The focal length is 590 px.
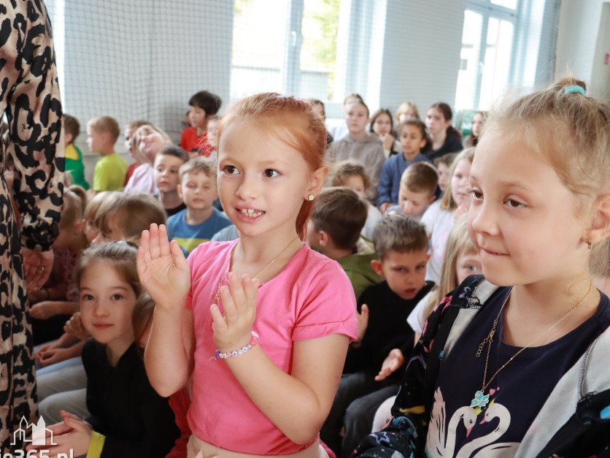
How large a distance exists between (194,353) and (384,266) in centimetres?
120

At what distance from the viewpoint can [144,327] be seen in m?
1.57

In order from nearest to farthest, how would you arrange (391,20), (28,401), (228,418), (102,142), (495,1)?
1. (228,418)
2. (28,401)
3. (102,142)
4. (391,20)
5. (495,1)

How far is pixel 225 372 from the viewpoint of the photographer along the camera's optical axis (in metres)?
1.08

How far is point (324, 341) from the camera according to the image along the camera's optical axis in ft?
3.35

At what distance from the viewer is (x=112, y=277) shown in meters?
1.72

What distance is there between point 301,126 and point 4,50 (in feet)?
2.44

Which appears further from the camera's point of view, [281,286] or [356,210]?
[356,210]

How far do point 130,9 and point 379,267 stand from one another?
4165 millimetres

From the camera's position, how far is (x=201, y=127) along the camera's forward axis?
5.54 meters

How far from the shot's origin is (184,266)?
105 cm

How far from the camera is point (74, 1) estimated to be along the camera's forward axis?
4.92 m

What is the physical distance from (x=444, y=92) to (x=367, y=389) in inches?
304

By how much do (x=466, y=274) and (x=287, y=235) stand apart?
0.79m

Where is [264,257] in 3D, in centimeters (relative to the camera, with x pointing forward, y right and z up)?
(114, -8, -6)

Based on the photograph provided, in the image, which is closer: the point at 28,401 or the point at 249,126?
the point at 249,126

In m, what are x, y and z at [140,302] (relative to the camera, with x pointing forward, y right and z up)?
(1.61, -0.45, -0.20)

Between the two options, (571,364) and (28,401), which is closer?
(571,364)

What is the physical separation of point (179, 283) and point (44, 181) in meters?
0.68

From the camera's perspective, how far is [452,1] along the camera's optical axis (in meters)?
8.61

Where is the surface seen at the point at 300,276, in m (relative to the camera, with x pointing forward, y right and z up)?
(1.08, -0.01, -0.09)

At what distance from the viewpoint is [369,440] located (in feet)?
3.25

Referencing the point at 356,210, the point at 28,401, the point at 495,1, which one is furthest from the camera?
the point at 495,1
